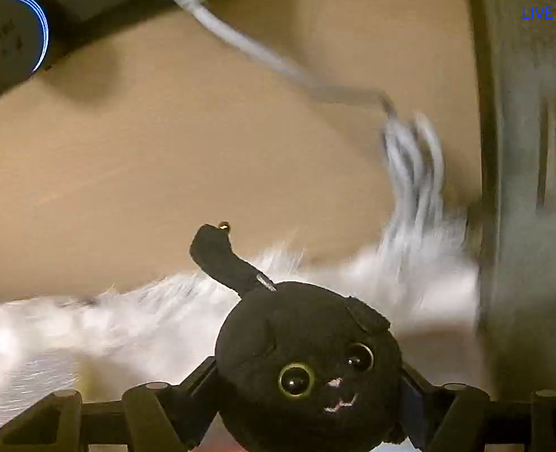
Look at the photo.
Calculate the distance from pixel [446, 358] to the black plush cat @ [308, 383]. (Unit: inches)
7.8 inches.
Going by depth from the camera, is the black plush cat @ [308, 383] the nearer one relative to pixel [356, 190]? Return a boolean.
True
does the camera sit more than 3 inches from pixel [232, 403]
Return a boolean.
True
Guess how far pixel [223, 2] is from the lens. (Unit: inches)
9.1 inches.
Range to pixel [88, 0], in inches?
8.5 inches.
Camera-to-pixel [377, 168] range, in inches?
11.2 inches.
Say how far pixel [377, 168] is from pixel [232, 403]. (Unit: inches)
8.4 inches.
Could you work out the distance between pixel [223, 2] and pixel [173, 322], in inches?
9.2 inches.
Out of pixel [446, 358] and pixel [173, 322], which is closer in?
Pixel [446, 358].
